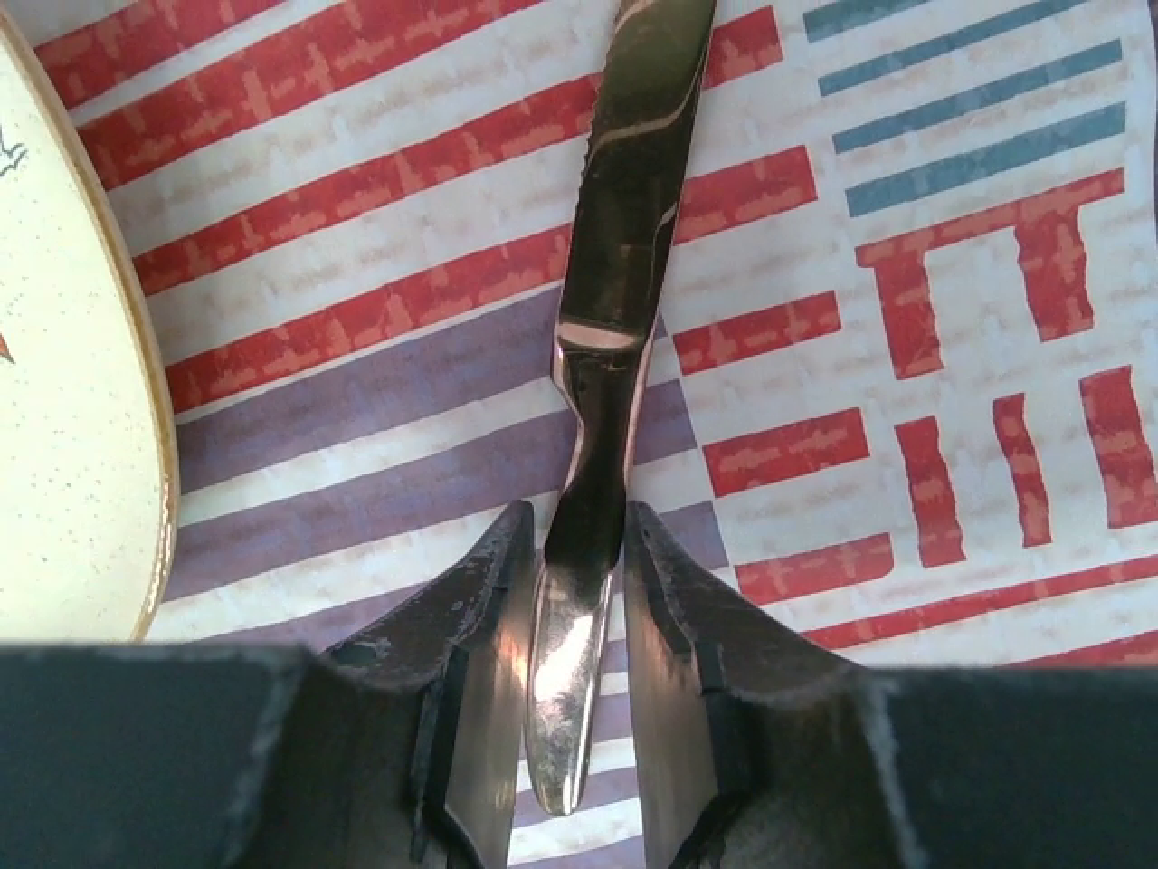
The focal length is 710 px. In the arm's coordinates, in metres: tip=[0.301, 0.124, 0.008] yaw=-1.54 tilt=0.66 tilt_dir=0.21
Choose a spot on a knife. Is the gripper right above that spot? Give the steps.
Knife: pixel (657, 55)
Spot straight below the gripper: (575, 514)
Error right in the image ≈ 0.015 m
Error up in the image ≈ 0.088 m
Image right, in the arm's axes = (cos(yaw), sin(yaw)) = (cos(-1.54), sin(-1.54)) = (0.031, -1.000)
Image up, in the arm's axes = (-sin(yaw), cos(yaw)) = (1.000, 0.031)
Move = error right × image right + error up × image up = 0.015 × (0.031, -1.000) + 0.088 × (1.000, 0.031) = (0.088, -0.012) m
Goal = tip + move = (0.301, 0.124) + (0.088, -0.012) = (0.389, 0.112) m
Distance to move = √(0.088² + (-0.012)²) = 0.089 m
Lined up (within 0.02 m)? 0.089 ≥ 0.02, so no
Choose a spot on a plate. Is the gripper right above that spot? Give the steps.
Plate: pixel (85, 433)
Spot straight below the gripper: (575, 514)
Error right in the image ≈ -0.105 m
Error up in the image ≈ 0.016 m
Image right, in the arm's axes = (cos(yaw), sin(yaw)) = (cos(-1.54), sin(-1.54)) = (0.031, -1.000)
Image up, in the arm's axes = (-sin(yaw), cos(yaw)) = (1.000, 0.031)
Move = error right × image right + error up × image up = -0.105 × (0.031, -1.000) + 0.016 × (1.000, 0.031) = (0.013, 0.105) m
Goal = tip + move = (0.301, 0.124) + (0.013, 0.105) = (0.314, 0.229) m
Distance to move = √(0.013² + 0.105²) = 0.106 m
Lined up (within 0.02 m)? 0.106 ≥ 0.02, so no
